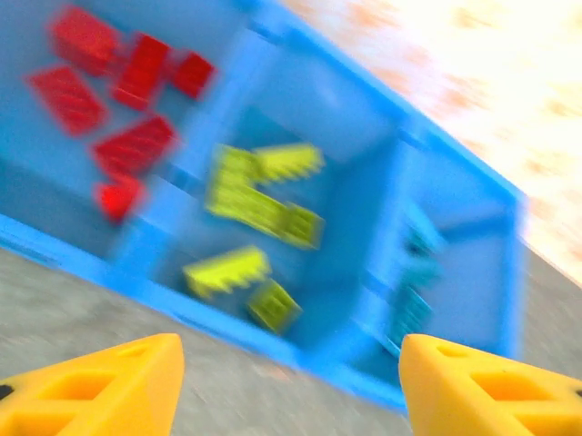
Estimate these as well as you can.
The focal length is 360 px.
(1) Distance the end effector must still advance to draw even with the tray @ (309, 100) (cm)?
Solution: 28.5 cm
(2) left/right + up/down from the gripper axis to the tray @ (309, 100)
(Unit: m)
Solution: Right by 0.016 m, then up by 0.026 m
